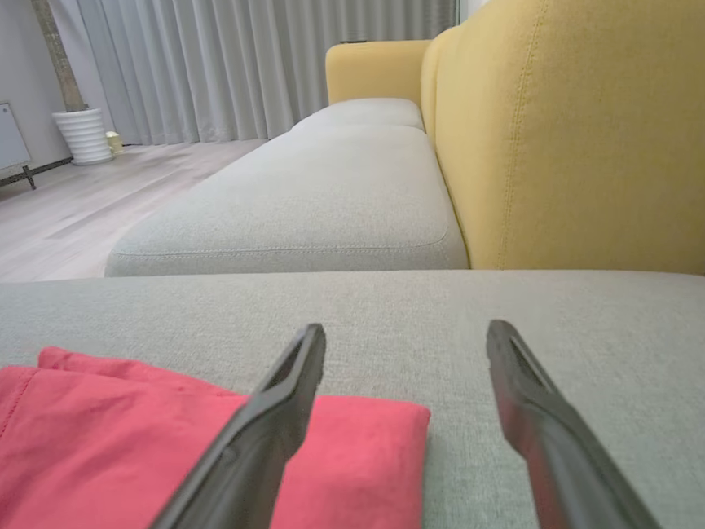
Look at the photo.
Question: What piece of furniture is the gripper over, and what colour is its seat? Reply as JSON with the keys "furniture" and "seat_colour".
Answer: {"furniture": "sofa", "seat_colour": "grey"}

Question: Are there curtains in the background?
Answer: Yes

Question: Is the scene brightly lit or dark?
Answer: Brightly lit

Question: From where the camera stands, is the spot at pixel (65, 244) or the folded garment located at (121, 441) closer?
Answer: The folded garment located at (121, 441)

Question: Distance of the folded garment located at (121, 441) relative to the white pot located at (85, 135)?
Answer: 3.69 meters

Question: For this image, determine the depth of the white pot located at (85, 135).
Answer: 3.22 meters

Question: Determine whether the spot at pixel (478, 387) is positioned at a distance of less than 0.09 meters from the camera. (Y/N)
Answer: N

